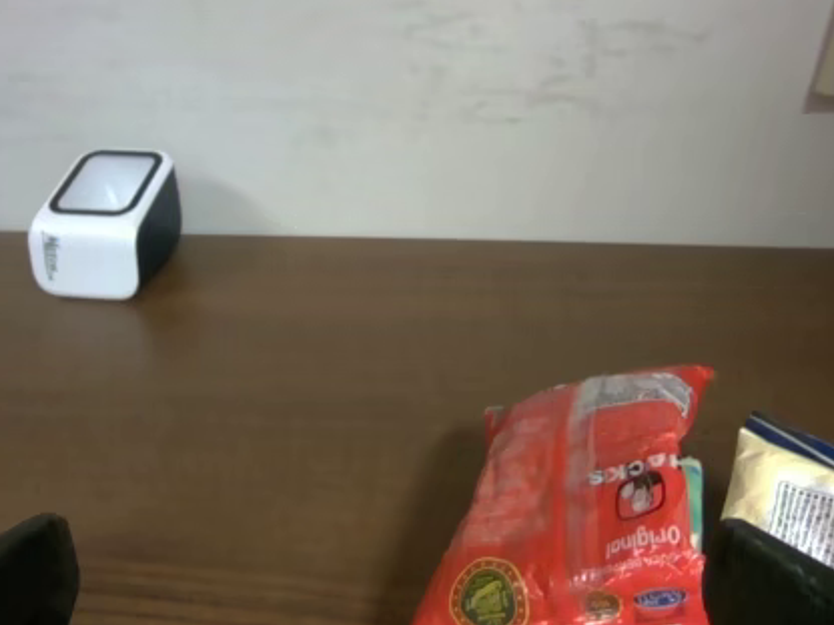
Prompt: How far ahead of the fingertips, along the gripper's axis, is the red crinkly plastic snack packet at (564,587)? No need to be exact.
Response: Around 8 centimeters

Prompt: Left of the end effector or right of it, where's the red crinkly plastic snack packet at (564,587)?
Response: Right

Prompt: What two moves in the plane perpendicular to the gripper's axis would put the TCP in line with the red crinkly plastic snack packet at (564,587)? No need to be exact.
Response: 6 centimeters to the right / 9 centimeters down

